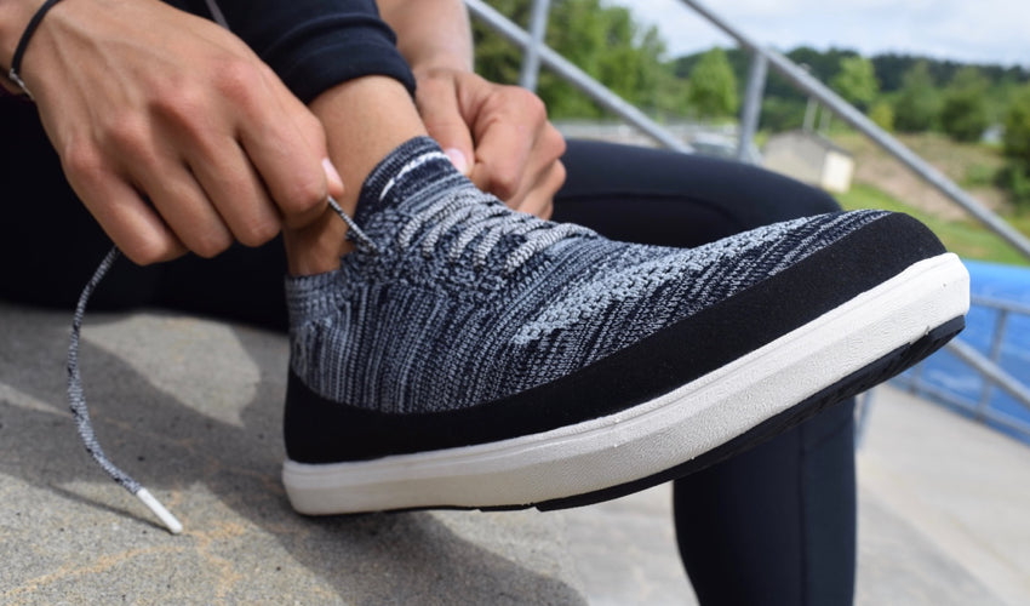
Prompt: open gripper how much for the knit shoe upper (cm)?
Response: 11.3 cm

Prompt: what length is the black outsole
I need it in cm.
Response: 24.3 cm

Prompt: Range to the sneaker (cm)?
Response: 46.9 cm

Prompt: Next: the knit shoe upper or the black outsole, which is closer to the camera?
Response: The black outsole

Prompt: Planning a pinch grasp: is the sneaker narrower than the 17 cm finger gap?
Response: Yep

